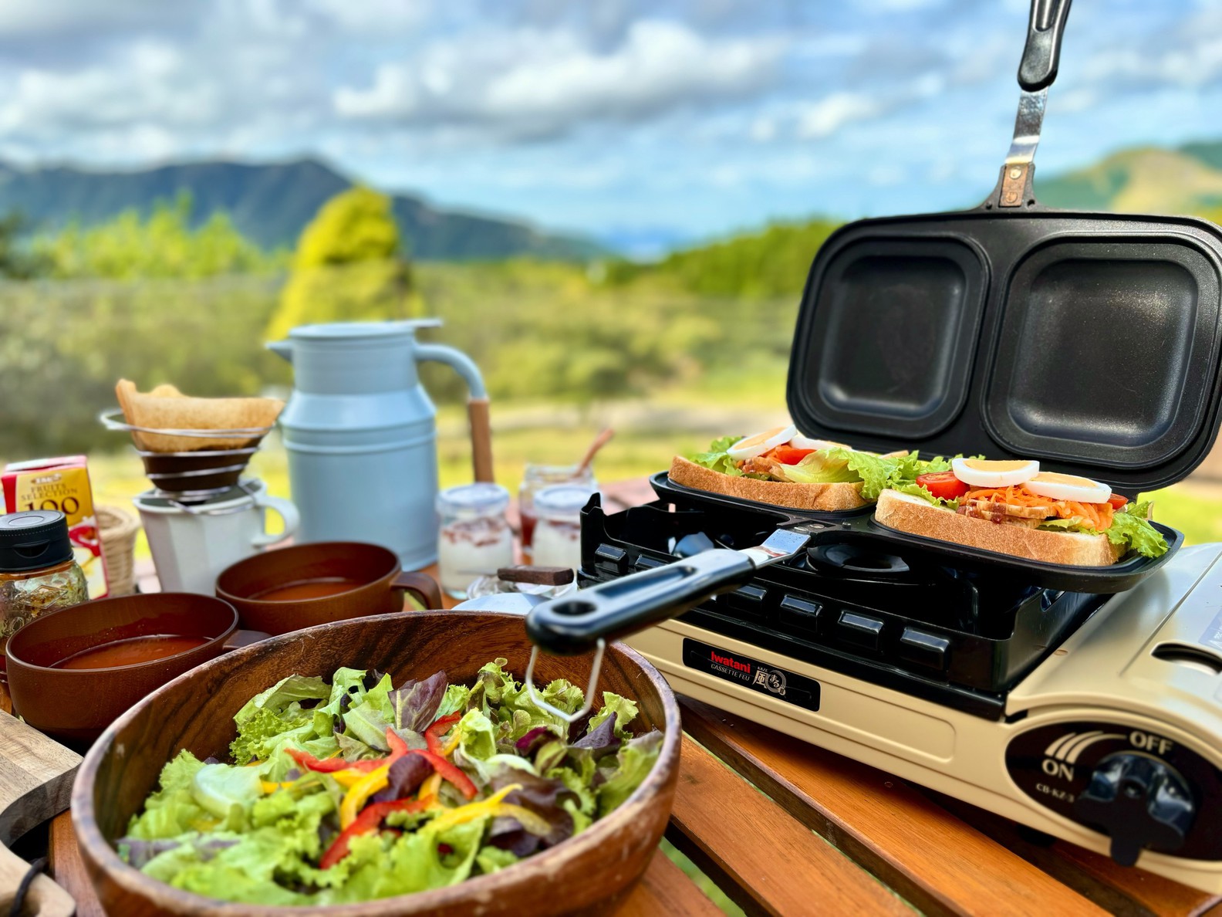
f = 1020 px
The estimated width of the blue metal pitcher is 17.4 centimeters.
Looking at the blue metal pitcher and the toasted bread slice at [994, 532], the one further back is the blue metal pitcher.
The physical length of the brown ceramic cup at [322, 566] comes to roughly 15.5 centimeters.
